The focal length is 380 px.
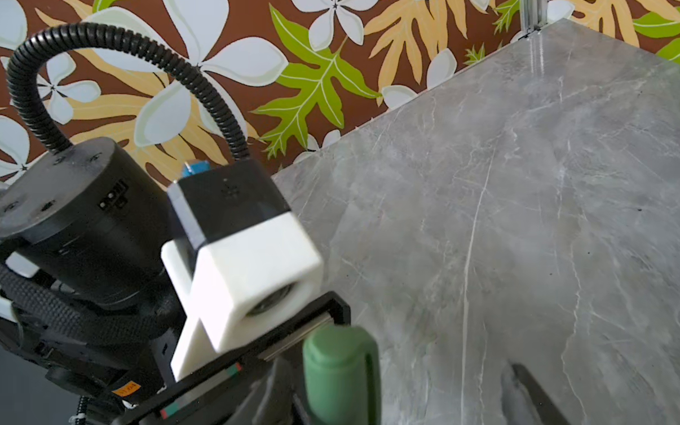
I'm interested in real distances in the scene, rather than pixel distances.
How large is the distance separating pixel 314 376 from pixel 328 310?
0.12 meters

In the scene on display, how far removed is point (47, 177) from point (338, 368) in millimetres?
180

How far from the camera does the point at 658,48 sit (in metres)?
0.49

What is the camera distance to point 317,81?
2.160 feet

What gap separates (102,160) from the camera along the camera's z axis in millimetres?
185

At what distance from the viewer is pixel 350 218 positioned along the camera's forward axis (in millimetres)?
542

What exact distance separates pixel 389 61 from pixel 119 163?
0.58 meters

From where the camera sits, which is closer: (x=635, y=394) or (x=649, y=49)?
(x=635, y=394)

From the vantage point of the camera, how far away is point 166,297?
211 millimetres

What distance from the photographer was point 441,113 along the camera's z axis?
60.5 cm

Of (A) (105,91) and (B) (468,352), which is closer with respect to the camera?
(B) (468,352)

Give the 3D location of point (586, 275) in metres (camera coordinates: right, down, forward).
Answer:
(0.250, 0.060, 0.362)

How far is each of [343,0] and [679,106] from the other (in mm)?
501

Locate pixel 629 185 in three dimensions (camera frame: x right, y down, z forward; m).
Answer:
(0.334, -0.029, 0.396)

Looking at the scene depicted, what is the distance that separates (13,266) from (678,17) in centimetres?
72.4

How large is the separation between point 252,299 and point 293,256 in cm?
1.6

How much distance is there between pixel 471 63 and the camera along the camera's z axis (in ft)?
2.39

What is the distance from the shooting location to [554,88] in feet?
1.75

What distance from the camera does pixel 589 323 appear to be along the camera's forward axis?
1.105 ft

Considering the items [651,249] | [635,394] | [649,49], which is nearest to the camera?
[635,394]

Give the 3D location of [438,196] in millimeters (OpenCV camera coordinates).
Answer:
(136, -21, 501)

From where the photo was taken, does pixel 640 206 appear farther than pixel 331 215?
No

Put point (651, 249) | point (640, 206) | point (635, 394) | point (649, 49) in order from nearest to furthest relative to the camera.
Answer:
point (635, 394), point (651, 249), point (640, 206), point (649, 49)
